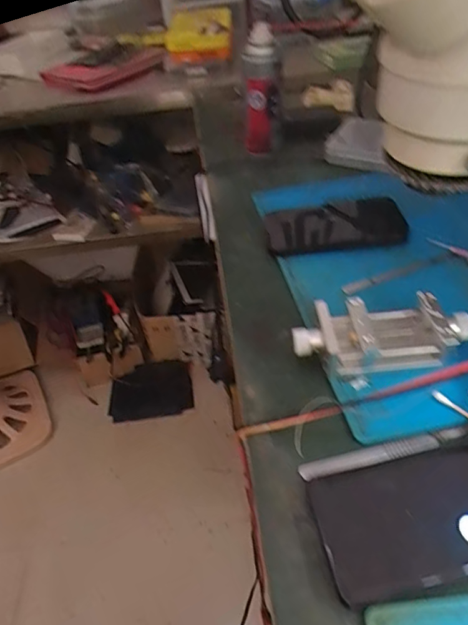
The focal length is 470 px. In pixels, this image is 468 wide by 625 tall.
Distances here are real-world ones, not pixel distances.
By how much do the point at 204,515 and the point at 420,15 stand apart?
1.027 metres

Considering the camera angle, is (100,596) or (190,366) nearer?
(100,596)

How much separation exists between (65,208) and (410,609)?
1.001m

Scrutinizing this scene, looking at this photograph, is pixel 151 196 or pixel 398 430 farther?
pixel 151 196

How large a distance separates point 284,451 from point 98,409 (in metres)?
1.038

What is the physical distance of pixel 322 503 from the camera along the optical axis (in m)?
0.297

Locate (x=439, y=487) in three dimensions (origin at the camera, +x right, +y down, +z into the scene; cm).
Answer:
(13.1, 11.1, 29.7)

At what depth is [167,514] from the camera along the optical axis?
1.073 metres

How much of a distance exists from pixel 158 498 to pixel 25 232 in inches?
26.25

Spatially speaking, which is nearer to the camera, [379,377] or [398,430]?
[398,430]

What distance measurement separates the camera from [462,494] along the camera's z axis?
293 millimetres

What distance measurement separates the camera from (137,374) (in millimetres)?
1319

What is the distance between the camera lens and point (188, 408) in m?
1.263

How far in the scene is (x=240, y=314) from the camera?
0.434m

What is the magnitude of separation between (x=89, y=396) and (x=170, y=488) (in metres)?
0.357

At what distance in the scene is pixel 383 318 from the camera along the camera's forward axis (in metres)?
0.383

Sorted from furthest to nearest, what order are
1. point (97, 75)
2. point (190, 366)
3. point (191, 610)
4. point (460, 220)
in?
1. point (190, 366)
2. point (191, 610)
3. point (97, 75)
4. point (460, 220)

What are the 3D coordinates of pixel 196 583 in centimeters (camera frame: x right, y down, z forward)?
(-7.7, 55.9, 97.0)

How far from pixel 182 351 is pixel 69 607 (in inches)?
24.99

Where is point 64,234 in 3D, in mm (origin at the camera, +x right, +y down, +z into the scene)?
(-338, -156, 937)

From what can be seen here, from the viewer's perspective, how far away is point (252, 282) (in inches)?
18.03

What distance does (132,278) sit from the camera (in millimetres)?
1501

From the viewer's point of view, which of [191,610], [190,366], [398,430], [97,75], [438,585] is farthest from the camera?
[190,366]
